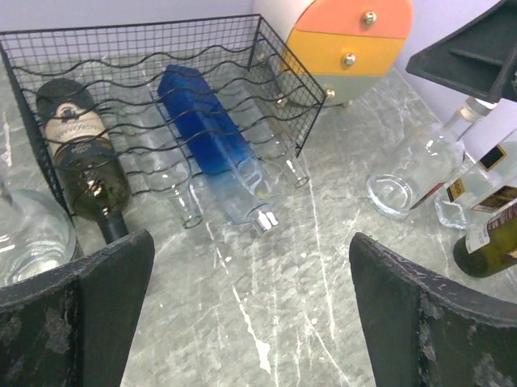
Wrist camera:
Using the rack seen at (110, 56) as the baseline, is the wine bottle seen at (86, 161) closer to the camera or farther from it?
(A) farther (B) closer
B
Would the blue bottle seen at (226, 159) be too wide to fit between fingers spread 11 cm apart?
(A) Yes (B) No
B
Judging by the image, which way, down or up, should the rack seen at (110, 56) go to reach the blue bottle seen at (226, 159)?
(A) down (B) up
A
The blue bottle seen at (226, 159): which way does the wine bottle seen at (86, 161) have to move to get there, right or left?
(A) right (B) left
A
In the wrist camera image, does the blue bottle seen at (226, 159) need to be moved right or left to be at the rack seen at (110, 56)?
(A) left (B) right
A
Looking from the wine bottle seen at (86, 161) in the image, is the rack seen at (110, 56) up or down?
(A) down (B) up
B
